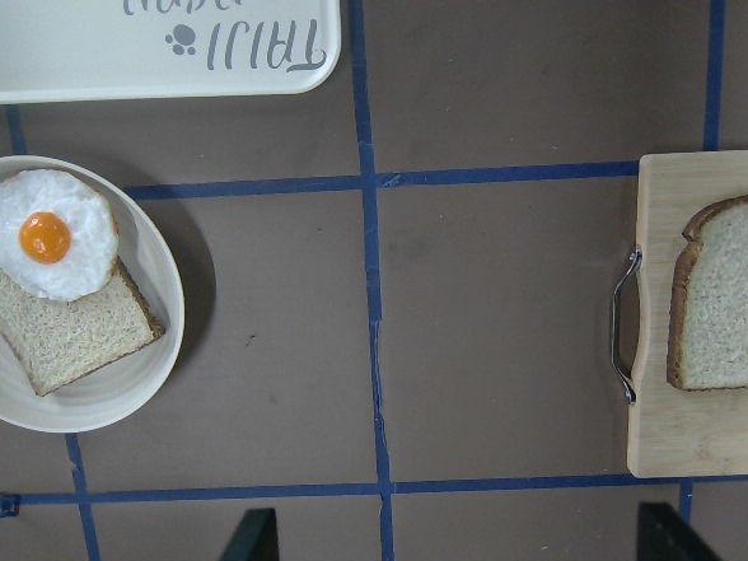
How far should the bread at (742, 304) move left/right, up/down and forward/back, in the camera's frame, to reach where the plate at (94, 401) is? Left: 467 millimetres, down: 73 millimetres and forward: 37 millimetres
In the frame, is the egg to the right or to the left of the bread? Left
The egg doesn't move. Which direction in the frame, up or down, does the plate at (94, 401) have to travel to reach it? Up
